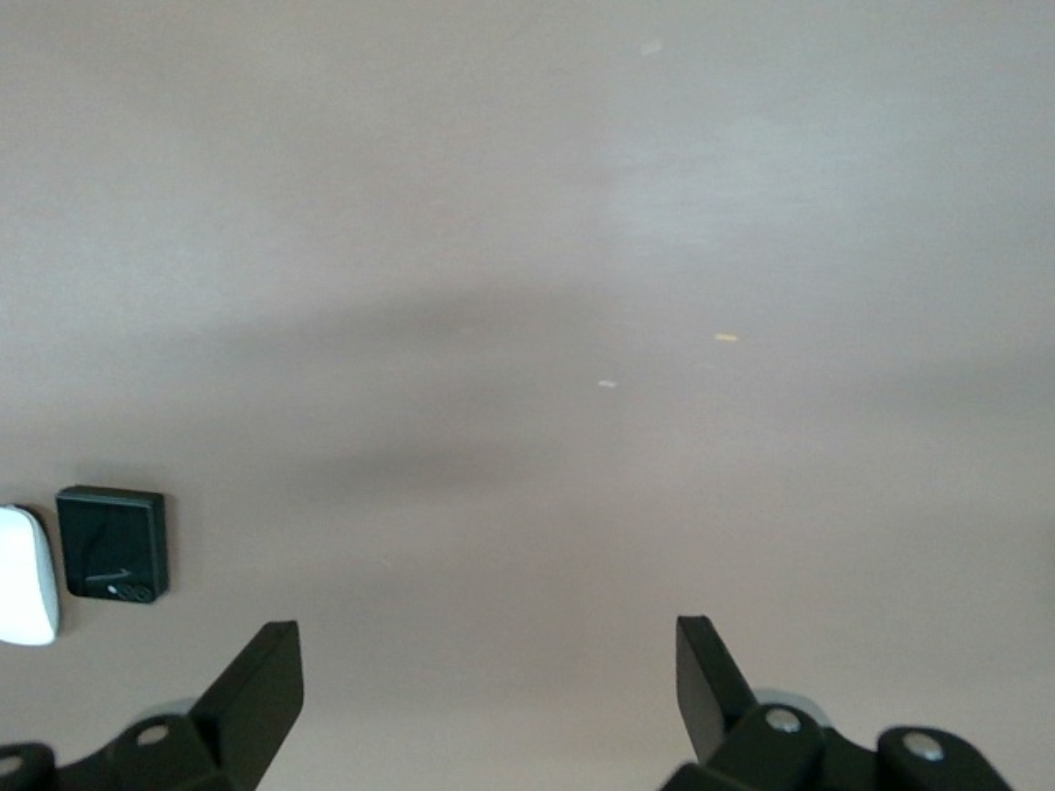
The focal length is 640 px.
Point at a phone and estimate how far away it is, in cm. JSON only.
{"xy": [112, 542], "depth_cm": 47.4}
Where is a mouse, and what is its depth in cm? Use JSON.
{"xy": [27, 574], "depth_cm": 48.5}
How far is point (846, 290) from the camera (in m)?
0.40
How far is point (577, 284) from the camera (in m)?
0.41
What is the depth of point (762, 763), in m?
0.09
